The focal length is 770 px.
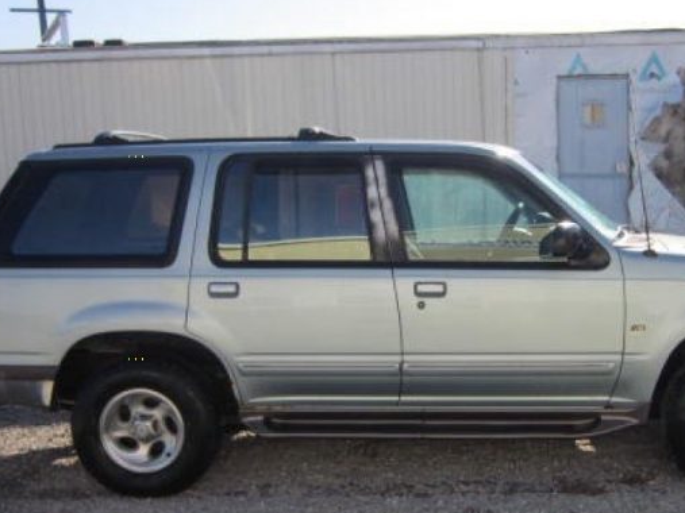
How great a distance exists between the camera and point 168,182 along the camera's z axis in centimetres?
427

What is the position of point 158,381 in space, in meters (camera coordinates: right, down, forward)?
(-0.97, 0.67, 4.16)

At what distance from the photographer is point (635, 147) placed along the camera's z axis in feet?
29.8

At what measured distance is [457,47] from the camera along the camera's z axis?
366 inches

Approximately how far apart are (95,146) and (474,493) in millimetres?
2854

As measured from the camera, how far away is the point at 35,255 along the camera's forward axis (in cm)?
426

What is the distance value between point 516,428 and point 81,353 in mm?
2405

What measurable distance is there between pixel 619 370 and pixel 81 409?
2.85m

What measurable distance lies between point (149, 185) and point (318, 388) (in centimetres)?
143

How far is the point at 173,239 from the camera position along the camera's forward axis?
4.17 metres

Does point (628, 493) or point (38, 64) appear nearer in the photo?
point (628, 493)

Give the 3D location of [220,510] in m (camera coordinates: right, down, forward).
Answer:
(-0.64, 1.34, 4.05)

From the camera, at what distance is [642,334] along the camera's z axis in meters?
3.87

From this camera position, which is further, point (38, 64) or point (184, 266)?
point (38, 64)

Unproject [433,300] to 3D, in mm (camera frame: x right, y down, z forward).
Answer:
(470, 228, 3958)

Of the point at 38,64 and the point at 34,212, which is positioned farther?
the point at 38,64

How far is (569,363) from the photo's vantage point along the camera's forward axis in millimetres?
3942

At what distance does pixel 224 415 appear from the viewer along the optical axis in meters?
4.34

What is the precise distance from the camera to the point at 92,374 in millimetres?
4338

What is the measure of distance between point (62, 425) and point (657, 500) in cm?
409

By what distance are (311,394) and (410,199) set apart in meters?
1.18
